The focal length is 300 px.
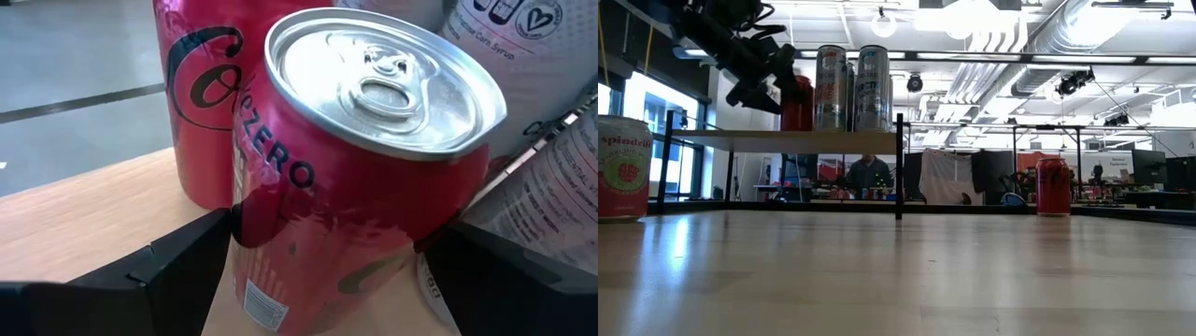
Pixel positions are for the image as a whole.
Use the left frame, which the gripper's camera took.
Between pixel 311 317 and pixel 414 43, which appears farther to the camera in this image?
pixel 311 317

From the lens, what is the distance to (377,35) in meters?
0.083

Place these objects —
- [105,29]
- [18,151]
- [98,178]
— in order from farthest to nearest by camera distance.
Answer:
[105,29] → [18,151] → [98,178]

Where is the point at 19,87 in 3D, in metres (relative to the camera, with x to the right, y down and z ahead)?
(-1.385, -0.412, 1.477)

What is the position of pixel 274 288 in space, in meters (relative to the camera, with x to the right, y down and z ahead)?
(-0.008, 0.038, 0.097)

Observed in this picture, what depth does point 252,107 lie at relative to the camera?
7.2 cm

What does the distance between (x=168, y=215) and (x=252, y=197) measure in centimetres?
10.6

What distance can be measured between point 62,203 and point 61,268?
3.6 centimetres

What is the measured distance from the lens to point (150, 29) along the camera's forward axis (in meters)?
2.037

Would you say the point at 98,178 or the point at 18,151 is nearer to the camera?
the point at 98,178

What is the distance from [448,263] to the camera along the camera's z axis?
0.291 feet

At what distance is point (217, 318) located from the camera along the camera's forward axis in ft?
0.455

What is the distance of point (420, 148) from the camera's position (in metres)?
0.060

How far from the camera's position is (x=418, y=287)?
0.171m

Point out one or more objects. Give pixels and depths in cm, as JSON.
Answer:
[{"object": "red Coke Zero can", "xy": [355, 195], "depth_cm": 6.4}]

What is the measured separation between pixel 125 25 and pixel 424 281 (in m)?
2.443

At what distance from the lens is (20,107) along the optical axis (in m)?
1.401

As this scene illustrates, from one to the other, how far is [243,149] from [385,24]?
0.055 metres
